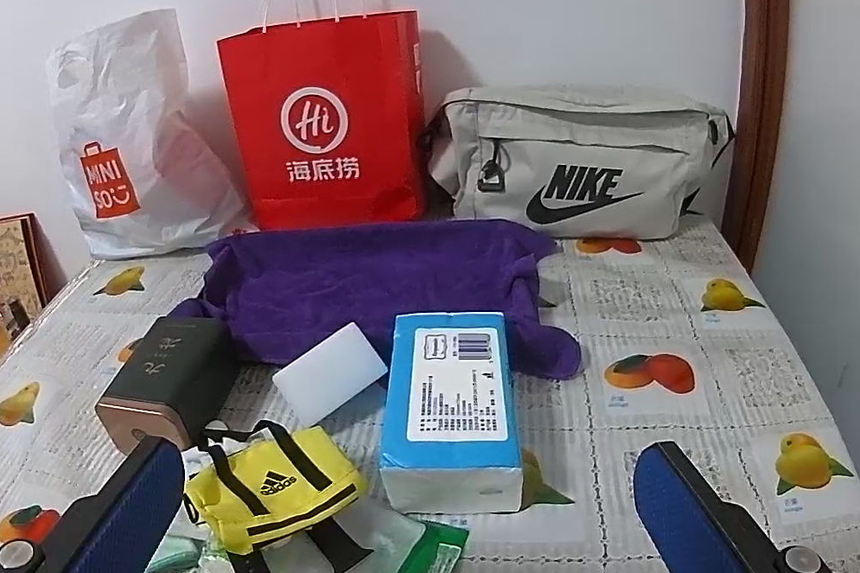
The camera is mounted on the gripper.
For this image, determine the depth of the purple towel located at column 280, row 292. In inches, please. 23.0 in
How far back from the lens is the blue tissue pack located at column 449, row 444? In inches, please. 12.8 in
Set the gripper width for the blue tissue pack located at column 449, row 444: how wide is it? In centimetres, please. 8.6 cm
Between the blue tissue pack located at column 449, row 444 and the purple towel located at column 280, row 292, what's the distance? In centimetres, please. 32.4 cm
